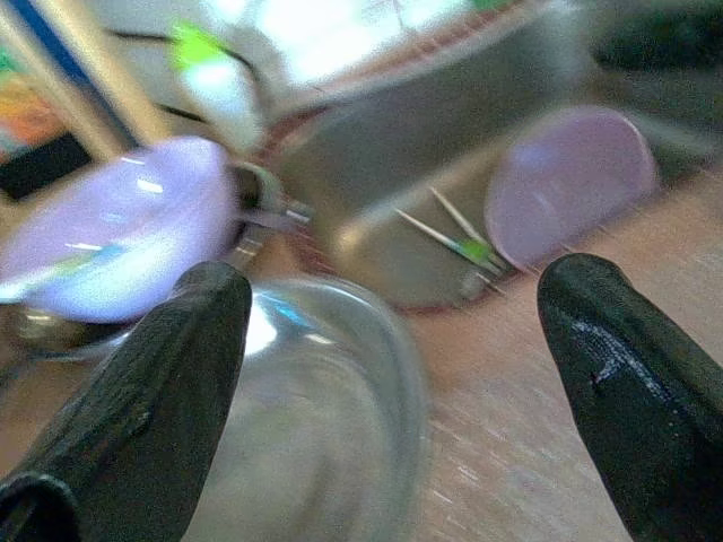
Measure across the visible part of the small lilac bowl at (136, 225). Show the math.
True size ≈ 13.1 cm
Opposite edges: (33, 306), (226, 157)
Apparent size = sqrt((226 - 33)^2 + (306 - 157)^2) = 244 px
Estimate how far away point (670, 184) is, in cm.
21.7
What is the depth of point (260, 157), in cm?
42.6
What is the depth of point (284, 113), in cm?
46.7
